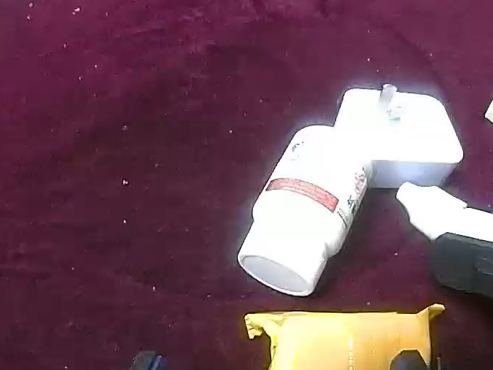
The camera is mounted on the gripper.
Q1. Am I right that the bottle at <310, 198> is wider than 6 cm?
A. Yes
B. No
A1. B

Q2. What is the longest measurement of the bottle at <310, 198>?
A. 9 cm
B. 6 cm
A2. B

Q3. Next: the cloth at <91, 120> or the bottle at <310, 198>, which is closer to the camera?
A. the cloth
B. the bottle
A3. B

